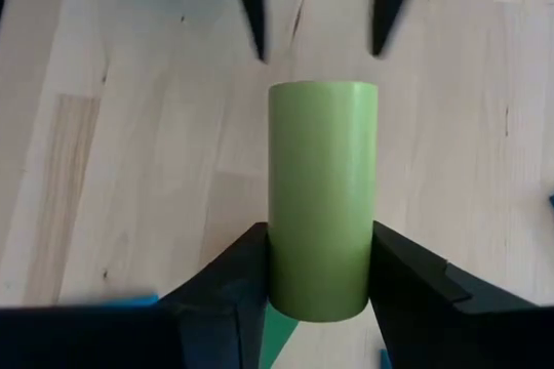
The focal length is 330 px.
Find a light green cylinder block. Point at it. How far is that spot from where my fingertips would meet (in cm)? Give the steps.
Where the fingertips would meet: pixel (311, 240), depth ≈ 10.9 cm
Light green cylinder block: pixel (323, 185), depth ≈ 8.1 cm
Ahead = object depth - fingertip depth = 8.1 - 10.9 = -2.8 cm
Right of the fingertips ≈ 0.0 cm
Down from the fingertips ≈ -1.8 cm
Total distance = sqrt(ahead^2 + right^2 + down^2) = sqrt((-2.8)^2 + 0.0^2 + (-1.8)^2) = 3.3 cm
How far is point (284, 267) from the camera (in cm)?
8.8
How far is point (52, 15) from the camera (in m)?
0.256
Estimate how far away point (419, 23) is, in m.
0.253
